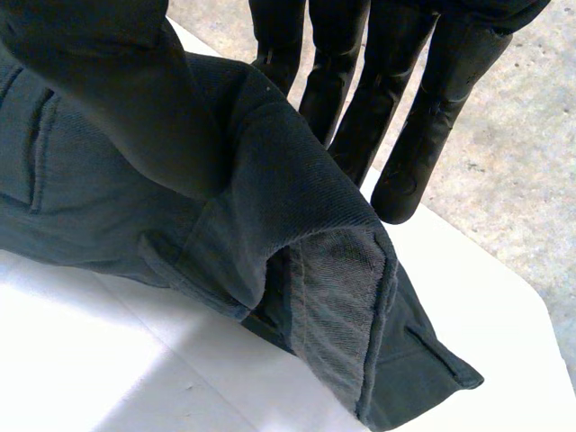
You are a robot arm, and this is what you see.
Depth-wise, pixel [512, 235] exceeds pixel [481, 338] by 0.203 m.
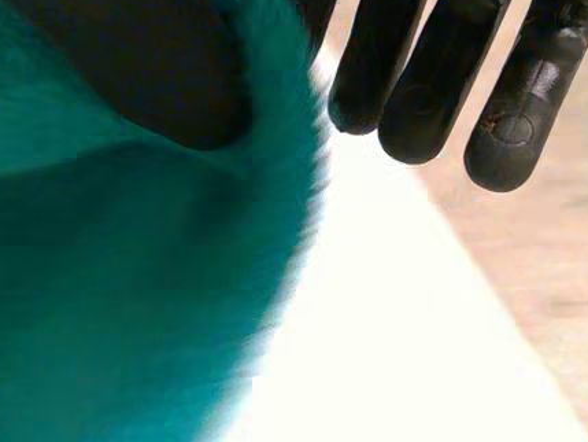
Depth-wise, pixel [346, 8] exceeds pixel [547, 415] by 0.191 m.
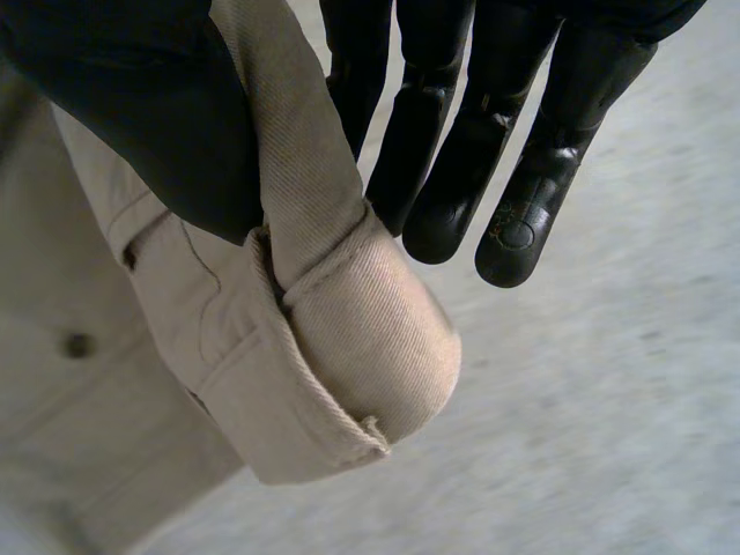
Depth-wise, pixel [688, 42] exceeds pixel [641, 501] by 0.175 m.
